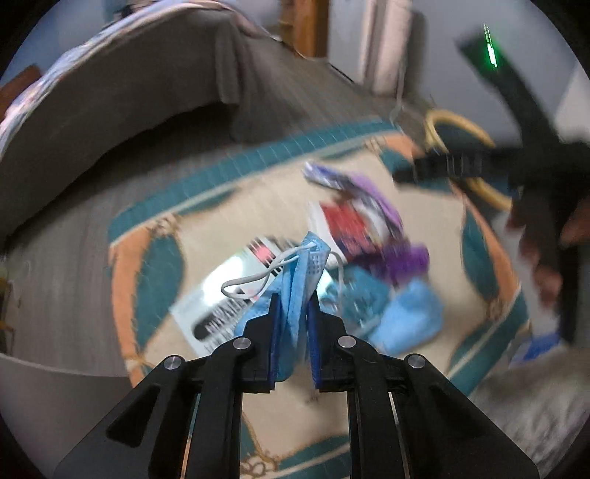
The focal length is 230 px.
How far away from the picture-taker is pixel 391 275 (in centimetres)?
21.5

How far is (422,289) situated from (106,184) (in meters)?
0.99

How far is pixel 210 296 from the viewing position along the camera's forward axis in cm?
20.2

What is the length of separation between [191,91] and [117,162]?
1.557ft

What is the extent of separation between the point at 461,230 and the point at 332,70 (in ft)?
4.08

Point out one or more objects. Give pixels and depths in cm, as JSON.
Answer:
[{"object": "blue face mask", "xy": [300, 280], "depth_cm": 10.9}]

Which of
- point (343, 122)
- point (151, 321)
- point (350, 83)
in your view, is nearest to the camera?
point (151, 321)

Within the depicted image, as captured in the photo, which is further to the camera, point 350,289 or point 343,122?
point 343,122

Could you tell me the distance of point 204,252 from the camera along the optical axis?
0.24 m

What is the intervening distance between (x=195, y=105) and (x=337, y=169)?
21.39 inches

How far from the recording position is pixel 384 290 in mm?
203

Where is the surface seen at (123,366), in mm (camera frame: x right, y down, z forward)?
(-411, 295, 364)

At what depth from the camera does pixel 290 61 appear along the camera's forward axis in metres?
1.12

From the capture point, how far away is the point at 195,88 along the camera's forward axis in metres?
0.50

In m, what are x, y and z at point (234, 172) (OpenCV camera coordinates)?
(-0.082, -0.095, 0.287)

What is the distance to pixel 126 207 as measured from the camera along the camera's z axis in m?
0.57

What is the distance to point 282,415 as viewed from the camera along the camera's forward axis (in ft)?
0.55

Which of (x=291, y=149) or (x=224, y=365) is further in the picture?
(x=291, y=149)
